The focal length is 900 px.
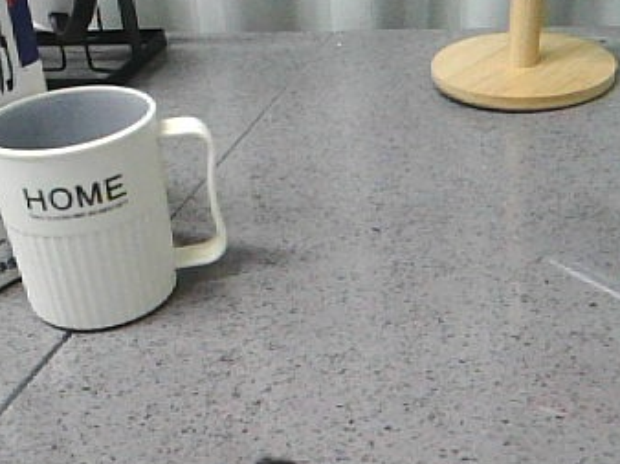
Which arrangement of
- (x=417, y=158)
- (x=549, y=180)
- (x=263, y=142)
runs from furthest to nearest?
(x=263, y=142)
(x=417, y=158)
(x=549, y=180)

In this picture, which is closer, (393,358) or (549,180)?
(393,358)

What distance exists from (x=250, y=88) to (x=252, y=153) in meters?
0.126

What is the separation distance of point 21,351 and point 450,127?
32.4 cm

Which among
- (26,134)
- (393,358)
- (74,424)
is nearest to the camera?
(74,424)

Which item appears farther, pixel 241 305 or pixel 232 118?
pixel 232 118

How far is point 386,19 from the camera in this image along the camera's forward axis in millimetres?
823

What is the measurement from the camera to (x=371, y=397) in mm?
371

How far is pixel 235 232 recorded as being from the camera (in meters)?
0.508

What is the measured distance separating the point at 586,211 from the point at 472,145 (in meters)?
0.108

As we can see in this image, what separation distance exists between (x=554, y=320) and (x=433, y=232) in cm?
9.8

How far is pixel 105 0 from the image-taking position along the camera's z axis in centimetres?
82.7

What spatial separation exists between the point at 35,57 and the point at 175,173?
0.154 meters

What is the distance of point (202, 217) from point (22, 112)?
13.1 centimetres

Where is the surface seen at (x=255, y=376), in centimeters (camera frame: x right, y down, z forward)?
(-2.3, 6.3, 38.8)

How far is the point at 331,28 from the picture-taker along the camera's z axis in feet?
2.746

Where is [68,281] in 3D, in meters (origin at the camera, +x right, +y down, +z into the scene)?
(-0.111, 0.023, 0.411)

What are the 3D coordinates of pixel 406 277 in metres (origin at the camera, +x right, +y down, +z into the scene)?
(0.048, 0.023, 0.451)

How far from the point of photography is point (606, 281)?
43.5 centimetres

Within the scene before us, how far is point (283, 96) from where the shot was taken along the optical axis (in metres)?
0.690

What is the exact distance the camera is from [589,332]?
400 mm

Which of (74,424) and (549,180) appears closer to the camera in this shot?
(74,424)

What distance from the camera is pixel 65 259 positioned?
0.405 metres
